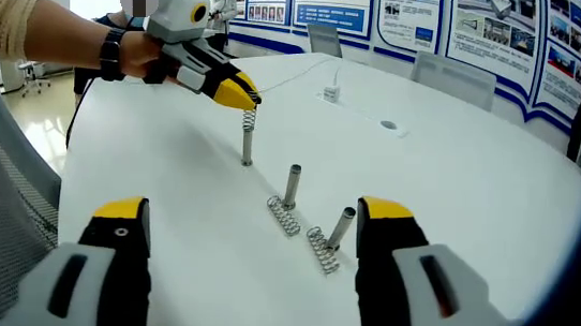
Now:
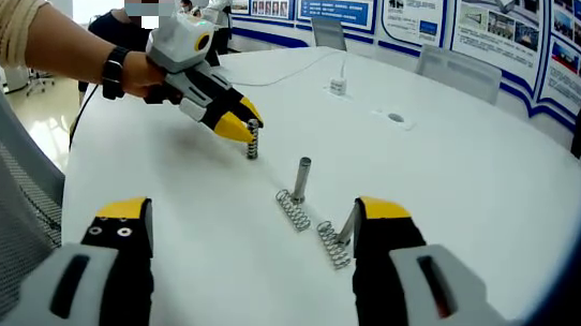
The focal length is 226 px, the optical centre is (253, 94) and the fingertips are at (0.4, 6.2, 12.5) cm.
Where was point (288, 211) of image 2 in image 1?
[279, 217]
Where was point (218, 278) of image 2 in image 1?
[210, 280]
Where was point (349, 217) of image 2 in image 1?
[338, 223]
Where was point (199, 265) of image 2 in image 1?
[193, 267]
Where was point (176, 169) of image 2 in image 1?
[172, 172]
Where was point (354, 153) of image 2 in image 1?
[345, 160]
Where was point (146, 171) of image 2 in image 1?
[142, 173]
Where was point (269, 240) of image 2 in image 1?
[260, 245]
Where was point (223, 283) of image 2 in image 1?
[215, 285]
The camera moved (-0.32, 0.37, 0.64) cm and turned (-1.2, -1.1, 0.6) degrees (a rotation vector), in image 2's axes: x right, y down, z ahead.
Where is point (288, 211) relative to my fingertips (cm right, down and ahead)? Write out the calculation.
In image 1: (279, 217)
Lens distortion: too large to triangulate
Estimated depth ≈ 21.5 cm
Right of the camera ≈ 3.7 cm
Down from the camera ≈ 12.3 cm
Offset = (right, down, depth) − fingertips = (3.7, 12.3, 21.5) − (0.4, 6.2, 12.5) = (3.3, 6.1, 9.0) cm
Is that point where the fingertips would close? no
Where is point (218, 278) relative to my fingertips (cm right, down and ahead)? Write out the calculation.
In image 1: (210, 280)
Lens distortion: too large to triangulate
Estimated depth ≈ 14.0 cm
Right of the camera ≈ -3.0 cm
Down from the camera ≈ 15.2 cm
Offset = (right, down, depth) − fingertips = (-3.0, 15.2, 14.0) − (0.4, 6.2, 12.5) = (-3.4, 9.0, 1.5) cm
Is that point where the fingertips would close? no
